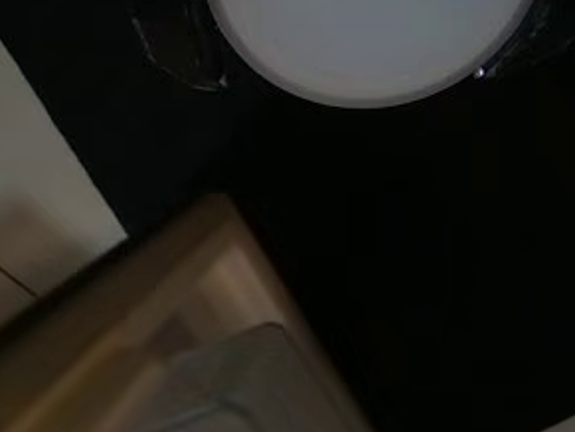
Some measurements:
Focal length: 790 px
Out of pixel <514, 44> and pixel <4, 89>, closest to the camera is pixel <514, 44>.
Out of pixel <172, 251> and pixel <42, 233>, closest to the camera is pixel <172, 251>.
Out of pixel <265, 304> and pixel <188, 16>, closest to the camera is pixel <188, 16>.
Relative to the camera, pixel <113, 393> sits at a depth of 35.1cm.
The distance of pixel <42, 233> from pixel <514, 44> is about 71.5cm.
